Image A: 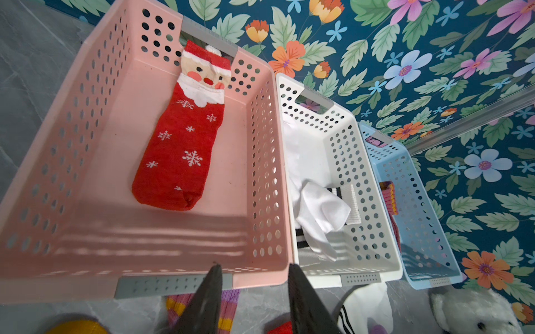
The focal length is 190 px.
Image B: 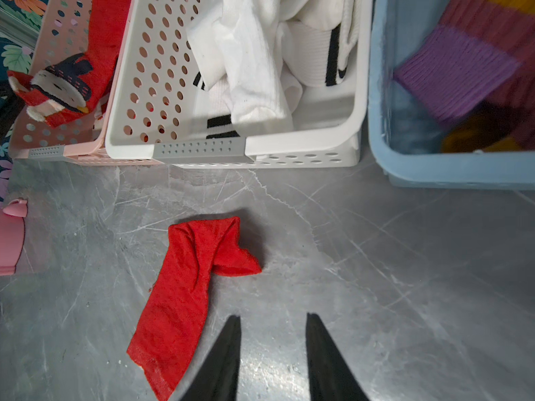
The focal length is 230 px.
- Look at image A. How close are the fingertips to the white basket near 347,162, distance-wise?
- 0.357 m
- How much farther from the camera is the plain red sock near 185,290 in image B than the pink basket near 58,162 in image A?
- 0.088 m
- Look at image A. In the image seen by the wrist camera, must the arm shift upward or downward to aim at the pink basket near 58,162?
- up
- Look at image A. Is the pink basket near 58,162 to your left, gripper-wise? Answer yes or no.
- yes
